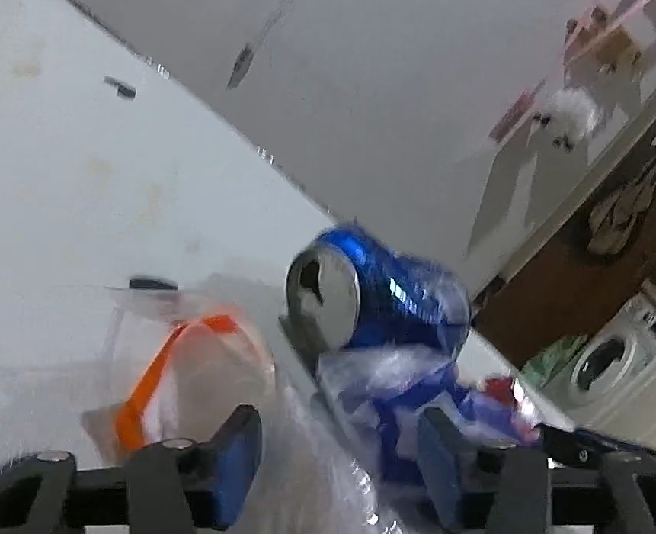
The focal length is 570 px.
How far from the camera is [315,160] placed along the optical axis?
3.270ft

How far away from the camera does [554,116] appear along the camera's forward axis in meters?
0.827

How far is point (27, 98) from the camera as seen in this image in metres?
0.290

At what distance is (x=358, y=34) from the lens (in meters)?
0.921

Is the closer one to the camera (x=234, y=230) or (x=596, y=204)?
(x=234, y=230)

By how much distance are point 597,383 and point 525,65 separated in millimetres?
2015

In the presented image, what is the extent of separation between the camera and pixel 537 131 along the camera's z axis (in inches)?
35.09

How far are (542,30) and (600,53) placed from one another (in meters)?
0.106

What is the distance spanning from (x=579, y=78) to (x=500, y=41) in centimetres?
14.6

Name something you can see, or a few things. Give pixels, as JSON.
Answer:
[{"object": "clear plastic bag", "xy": [320, 487]}]

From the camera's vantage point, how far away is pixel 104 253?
23.6 centimetres

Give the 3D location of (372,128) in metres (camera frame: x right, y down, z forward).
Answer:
(0.076, -0.238, 0.959)

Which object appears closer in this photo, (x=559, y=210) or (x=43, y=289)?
(x=43, y=289)

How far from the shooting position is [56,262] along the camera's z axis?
0.689ft

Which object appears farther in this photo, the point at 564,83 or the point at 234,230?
the point at 564,83

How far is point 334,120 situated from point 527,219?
0.375 meters

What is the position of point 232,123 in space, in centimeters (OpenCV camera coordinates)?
(-17.5, -26.4, 101.5)

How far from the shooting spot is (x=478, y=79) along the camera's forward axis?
89.4 cm
